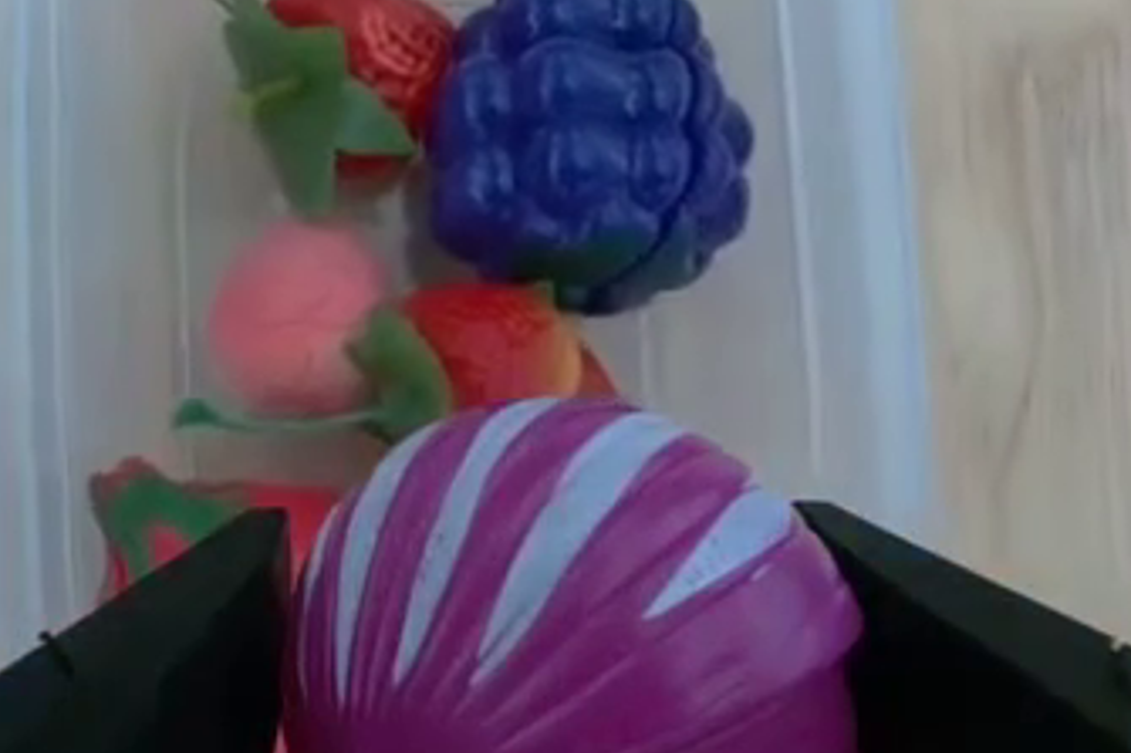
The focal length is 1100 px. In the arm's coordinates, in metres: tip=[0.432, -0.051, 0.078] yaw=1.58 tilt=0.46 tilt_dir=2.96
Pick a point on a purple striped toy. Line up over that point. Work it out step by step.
Purple striped toy: at (568, 660)
Going straight down, the gripper lands at: (536, 553)
Gap right in the image ≈ -0.003 m
Gap up in the image ≈ -0.005 m
Image right, in the arm's axes = (cos(yaw), sin(yaw)) = (cos(1.58), sin(1.58)) = (-0.009, 1.000)
Image up, in the arm's axes = (-sin(yaw), cos(yaw)) = (-1.000, -0.009)
Move = gap right · image right + gap up · image up = -0.003 · (-0.009, 1.000) + (-0.005) · (-1.000, -0.009) = (0.005, -0.003) m
New position = tip + move = (0.432, -0.051) + (0.005, -0.003) = (0.437, -0.054) m
Distance to move = √(0.005² + (-0.003)²) = 0.006 m
Lined up to begin with (within 0.02 m)? 0.006 < 0.02, so yes
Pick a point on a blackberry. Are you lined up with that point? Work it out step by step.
Blackberry: at (585, 109)
Going straight down, the gripper lands at: (536, 553)
Gap right in the image ≈ 0.015 m
Gap up in the image ≈ 0.058 m
Image right, in the arm's axes = (cos(yaw), sin(yaw)) = (cos(1.58), sin(1.58)) = (-0.009, 1.000)
Image up, in the arm's axes = (-sin(yaw), cos(yaw)) = (-1.000, -0.009)
Move = gap right · image right + gap up · image up = 0.015 · (-0.009, 1.000) + 0.058 · (-1.000, -0.009) = (-0.058, 0.014) m
New position = tip + move = (0.432, -0.051) + (-0.058, 0.014) = (0.374, -0.037) m
Distance to move = √((-0.058)² + 0.014²) = 0.060 m
Lined up (within 0.02 m)? 0.060 ≥ 0.02, so no
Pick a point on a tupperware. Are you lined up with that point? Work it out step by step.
Tupperware: at (8, 153)
Going straight down, the gripper lands at: (536, 553)
Gap right in the image ≈ -0.074 m
Gap up in the image ≈ 0.062 m
Image right, in the arm's axes = (cos(yaw), sin(yaw)) = (cos(1.58), sin(1.58)) = (-0.009, 1.000)
Image up, in the arm's axes = (-sin(yaw), cos(yaw)) = (-1.000, -0.009)
Move = gap right · image right + gap up · image up = -0.074 · (-0.009, 1.000) + 0.062 · (-1.000, -0.009) = (-0.061, -0.075) m
New position = tip + move = (0.432, -0.051) + (-0.061, -0.075) = (0.371, -0.126) m
Distance to move = √((-0.061)² + (-0.075)²) = 0.097 m
Lined up (within 0.02 m)? 0.097 ≥ 0.02, so no
